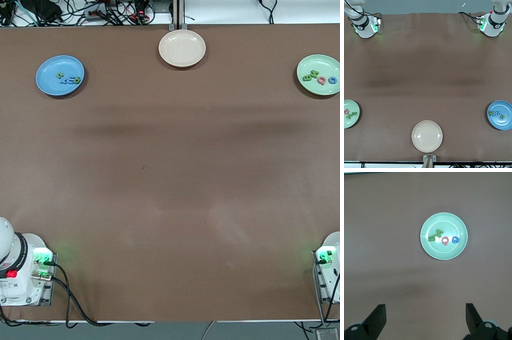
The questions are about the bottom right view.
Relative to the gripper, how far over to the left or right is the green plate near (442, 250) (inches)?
I'd say 2.0 inches to the right.
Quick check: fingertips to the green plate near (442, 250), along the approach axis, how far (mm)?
431 millimetres forward.
